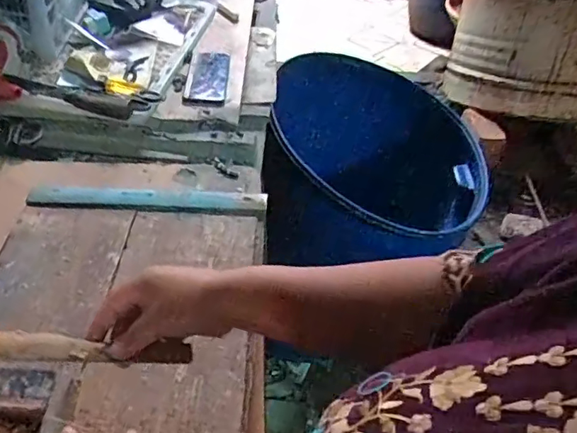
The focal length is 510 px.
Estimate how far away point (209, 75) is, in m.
0.958
